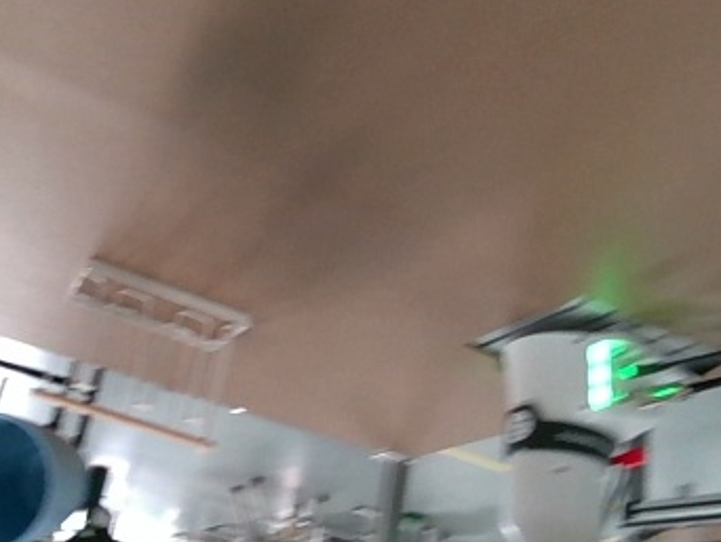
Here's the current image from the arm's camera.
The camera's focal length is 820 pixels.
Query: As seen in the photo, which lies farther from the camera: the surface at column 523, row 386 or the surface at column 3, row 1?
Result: The surface at column 523, row 386.
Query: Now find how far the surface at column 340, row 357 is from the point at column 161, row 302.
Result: 10.6 inches.
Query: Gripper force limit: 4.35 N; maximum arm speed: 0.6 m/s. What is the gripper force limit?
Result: 4.35 N
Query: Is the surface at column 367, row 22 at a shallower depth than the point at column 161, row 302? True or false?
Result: True.
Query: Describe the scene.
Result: A blurry, tilted view shows a large plain brown surface filling most of the frame. Below it are a white column-like object with a dark band, a glowing green light, a pale slotted frame and part of a blue rounded object. The bright background looks like a cluttered indoor space.
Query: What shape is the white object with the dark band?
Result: Roughly cylindrical
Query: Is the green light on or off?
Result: The green light is on.
